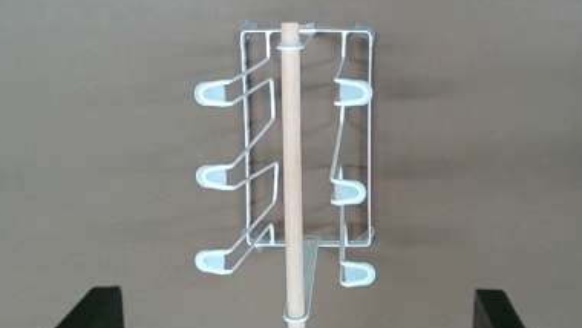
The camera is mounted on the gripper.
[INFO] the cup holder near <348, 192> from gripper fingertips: 304 millimetres
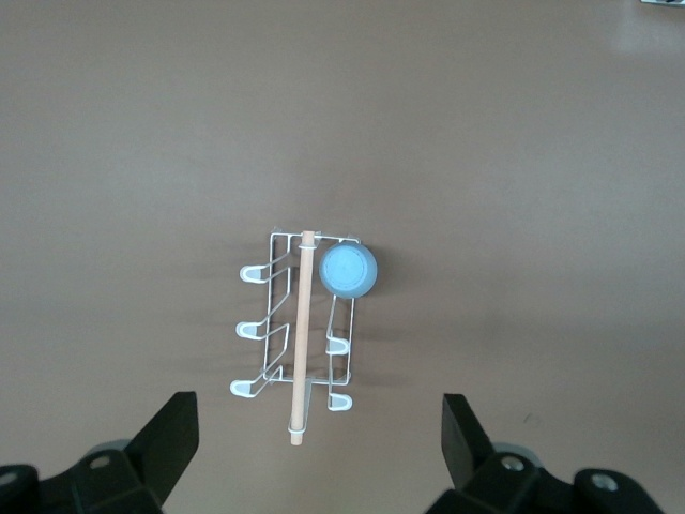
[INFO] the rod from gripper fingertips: 310 millimetres
